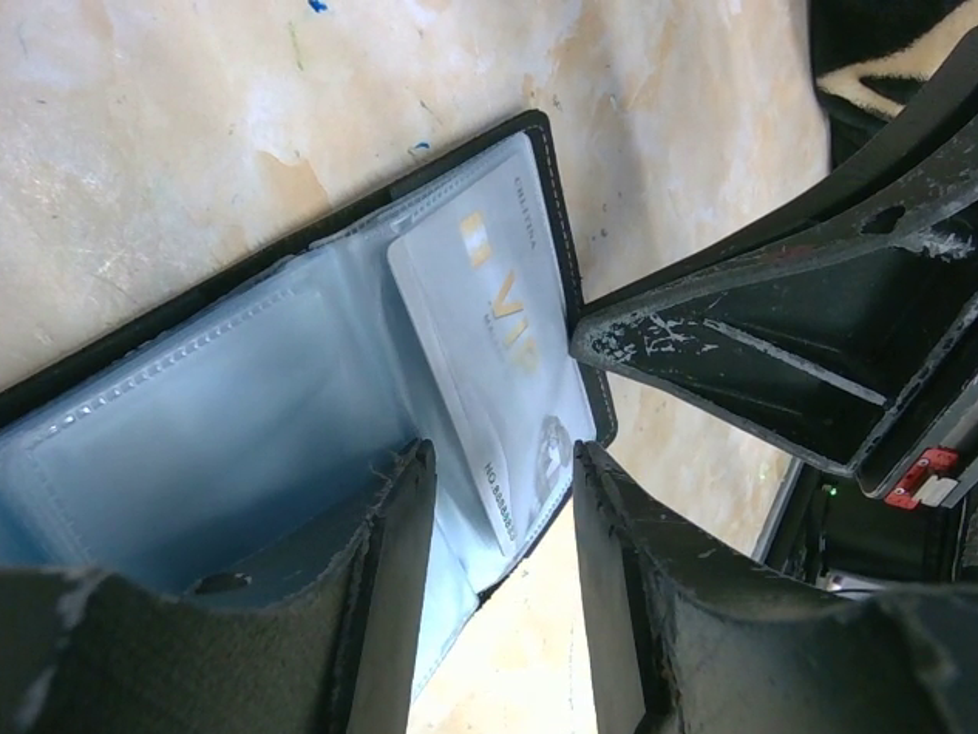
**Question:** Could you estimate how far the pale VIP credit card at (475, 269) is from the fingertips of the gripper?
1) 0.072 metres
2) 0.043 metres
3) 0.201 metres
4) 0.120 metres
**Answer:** 2

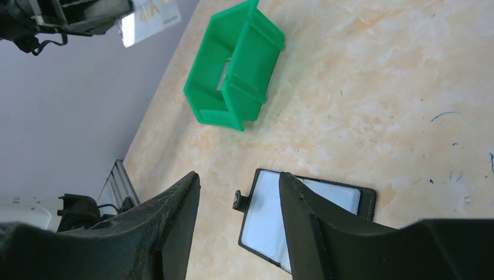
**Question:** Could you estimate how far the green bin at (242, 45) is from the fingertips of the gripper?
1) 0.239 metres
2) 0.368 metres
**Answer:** 1

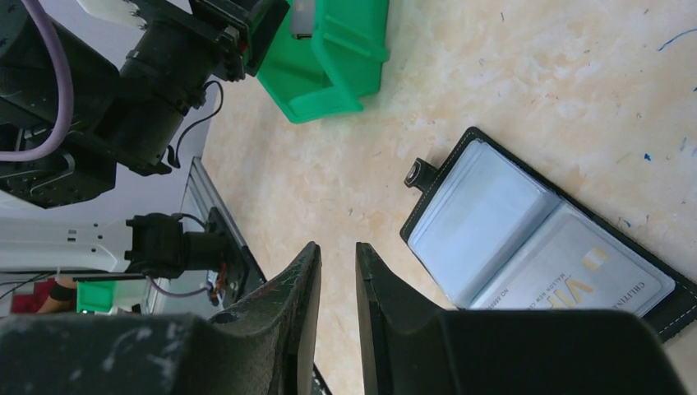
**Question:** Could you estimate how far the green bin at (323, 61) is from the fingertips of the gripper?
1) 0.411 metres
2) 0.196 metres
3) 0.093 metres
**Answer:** 2

